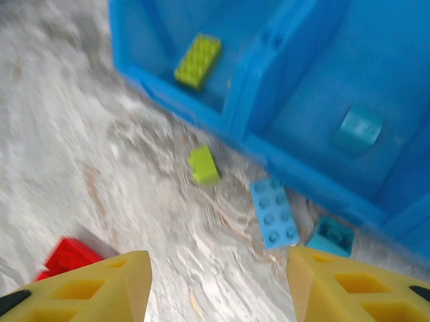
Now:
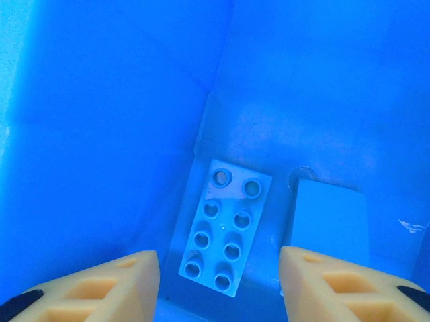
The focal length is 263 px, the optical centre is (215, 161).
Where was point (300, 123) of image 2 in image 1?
[355, 85]
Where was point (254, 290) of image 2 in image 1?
[312, 153]
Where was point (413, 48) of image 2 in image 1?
[413, 69]
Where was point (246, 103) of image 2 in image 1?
[331, 70]
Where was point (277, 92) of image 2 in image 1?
[347, 69]
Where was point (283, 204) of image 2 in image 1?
[338, 117]
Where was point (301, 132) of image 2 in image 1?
[354, 89]
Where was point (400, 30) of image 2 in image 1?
[409, 60]
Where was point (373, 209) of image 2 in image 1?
[381, 129]
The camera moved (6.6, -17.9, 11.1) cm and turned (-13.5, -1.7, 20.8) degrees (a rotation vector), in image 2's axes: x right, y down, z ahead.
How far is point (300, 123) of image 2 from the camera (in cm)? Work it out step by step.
In image 1: (355, 85)
Lens distortion: small
Without the rotation = (355, 85) rotated by (13.5, 1.7, -20.8) degrees = (330, -45)
Disparity in y = -45 - 123 = -168 px
Pixels from centre = -45 - 161 = -206 px
Depth = (focal length · move down - pixels from centre · move ahead) / disparity = (263 · (-17.9) - (-206) · 11.1) / (-168) = (-4707.7 - (-2286.6)) / (-168) = -2421.1 / (-168) = 14.4 cm
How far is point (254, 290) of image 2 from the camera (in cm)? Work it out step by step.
In image 1: (312, 153)
Lens distortion: small
Without the rotation = (312, 153) rotated by (13.5, 1.7, -20.8) degrees = (305, 52)
Disparity in y = 52 - 290 = -238 px
Pixels from centre = 52 - 161 = -109 px
Depth = (focal length · move down - pixels from centre · move ahead) / disparity = (263 · (-17.9) - (-109) · 11.1) / (-238) = (-4707.7 - (-1209.9)) / (-238) = -3497.8 / (-238) = 14.7 cm
